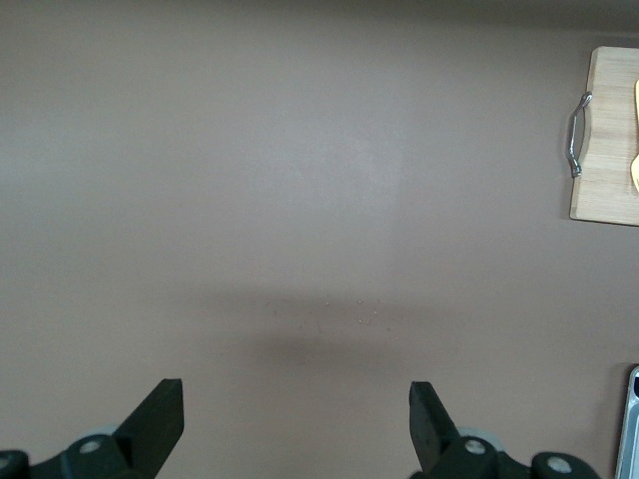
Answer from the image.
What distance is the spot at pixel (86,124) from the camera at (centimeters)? 56.9 centimetres
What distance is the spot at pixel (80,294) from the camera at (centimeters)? 58.9 centimetres
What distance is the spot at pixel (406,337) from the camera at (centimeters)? 57.7 centimetres
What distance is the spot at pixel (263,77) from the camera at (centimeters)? 55.5 centimetres
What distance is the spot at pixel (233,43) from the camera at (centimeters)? 55.3 centimetres
